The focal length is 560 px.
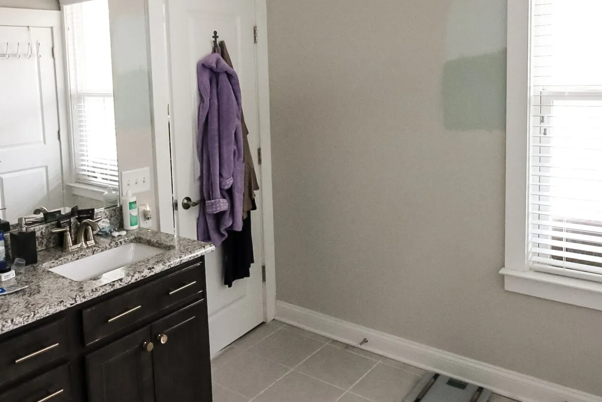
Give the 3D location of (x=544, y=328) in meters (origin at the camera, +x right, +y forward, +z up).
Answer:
(1.12, 2.80, -0.57)

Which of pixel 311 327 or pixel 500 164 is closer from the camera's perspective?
pixel 500 164

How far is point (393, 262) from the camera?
3.20 m

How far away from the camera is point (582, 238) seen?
8.53 ft

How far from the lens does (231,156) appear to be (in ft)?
9.97

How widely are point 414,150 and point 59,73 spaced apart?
70.2 inches

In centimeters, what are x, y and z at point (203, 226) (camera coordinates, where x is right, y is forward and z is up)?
(-54, 310, -13)

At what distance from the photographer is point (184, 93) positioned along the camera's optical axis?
291cm

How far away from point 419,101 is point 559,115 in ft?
2.11

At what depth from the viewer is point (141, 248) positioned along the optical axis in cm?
250

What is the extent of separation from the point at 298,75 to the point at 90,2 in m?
1.30

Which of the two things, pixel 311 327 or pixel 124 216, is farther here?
pixel 311 327

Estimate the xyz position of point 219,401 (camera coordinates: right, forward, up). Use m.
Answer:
(-0.42, 2.91, -0.98)

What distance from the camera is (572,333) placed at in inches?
107

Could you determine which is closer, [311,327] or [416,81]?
[416,81]

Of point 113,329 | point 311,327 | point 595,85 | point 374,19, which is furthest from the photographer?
point 311,327

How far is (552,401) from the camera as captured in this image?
2837 mm

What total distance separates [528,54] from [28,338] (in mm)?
2303

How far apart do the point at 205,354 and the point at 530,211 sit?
161 cm

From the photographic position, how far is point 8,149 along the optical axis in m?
2.21

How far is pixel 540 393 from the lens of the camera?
2860 millimetres

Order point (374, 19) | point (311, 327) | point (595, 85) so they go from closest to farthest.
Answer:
1. point (595, 85)
2. point (374, 19)
3. point (311, 327)

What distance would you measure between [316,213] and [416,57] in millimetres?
1111
